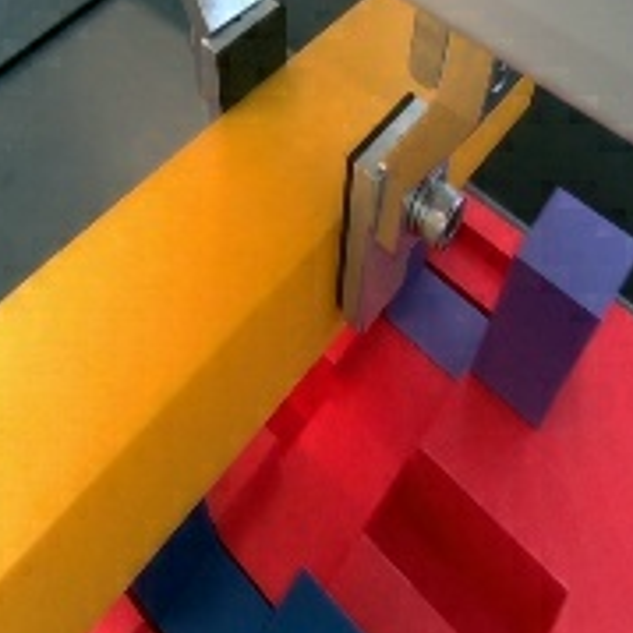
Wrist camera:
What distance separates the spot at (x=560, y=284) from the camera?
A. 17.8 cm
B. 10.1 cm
A. 17.8 cm
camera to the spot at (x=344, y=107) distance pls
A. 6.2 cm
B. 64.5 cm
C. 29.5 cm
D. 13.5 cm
D. 13.5 cm
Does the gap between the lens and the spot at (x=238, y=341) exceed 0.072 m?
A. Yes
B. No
A. Yes
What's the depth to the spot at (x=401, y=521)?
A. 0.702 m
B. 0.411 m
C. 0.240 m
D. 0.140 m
C. 0.240 m
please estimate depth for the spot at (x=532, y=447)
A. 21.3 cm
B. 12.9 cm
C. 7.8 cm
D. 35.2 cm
A. 21.3 cm
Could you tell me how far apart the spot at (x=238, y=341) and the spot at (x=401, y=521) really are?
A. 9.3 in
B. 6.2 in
B. 6.2 in
